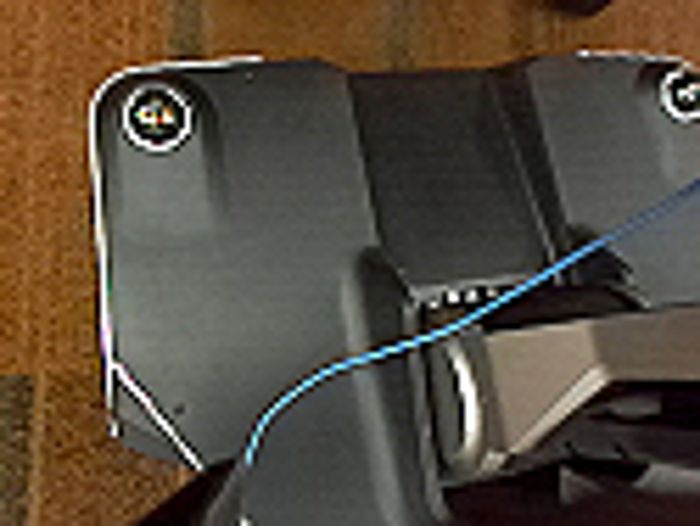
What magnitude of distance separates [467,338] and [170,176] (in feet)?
0.87

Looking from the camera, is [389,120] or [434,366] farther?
[389,120]

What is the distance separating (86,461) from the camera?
62.0cm

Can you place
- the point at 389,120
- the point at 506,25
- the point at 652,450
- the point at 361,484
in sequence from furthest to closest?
the point at 506,25 > the point at 389,120 > the point at 361,484 > the point at 652,450

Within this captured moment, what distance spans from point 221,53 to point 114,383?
1.706 ft

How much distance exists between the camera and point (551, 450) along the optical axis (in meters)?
0.37

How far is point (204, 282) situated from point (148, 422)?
11.4cm

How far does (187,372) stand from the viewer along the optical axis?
382mm

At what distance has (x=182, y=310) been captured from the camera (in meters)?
0.39

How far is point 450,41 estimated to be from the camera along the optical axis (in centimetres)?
82.9

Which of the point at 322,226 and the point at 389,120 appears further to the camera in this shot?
the point at 389,120

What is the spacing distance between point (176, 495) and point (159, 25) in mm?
734

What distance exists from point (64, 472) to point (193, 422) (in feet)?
1.20

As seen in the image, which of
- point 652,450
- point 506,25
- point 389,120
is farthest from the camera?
point 506,25

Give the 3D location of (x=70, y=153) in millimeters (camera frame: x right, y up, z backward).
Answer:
(-367, 144, -643)

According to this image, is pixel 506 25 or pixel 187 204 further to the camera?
pixel 506 25

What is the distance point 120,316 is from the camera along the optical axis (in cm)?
37.9

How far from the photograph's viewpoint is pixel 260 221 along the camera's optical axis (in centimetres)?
41.8

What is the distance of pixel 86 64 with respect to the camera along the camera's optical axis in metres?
0.66

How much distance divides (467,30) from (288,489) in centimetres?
75.5

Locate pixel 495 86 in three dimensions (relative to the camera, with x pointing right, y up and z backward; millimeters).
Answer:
(153, 187, -551)

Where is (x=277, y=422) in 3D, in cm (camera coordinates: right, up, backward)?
(-5.6, -12.2, -38.5)

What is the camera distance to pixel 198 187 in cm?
41.0
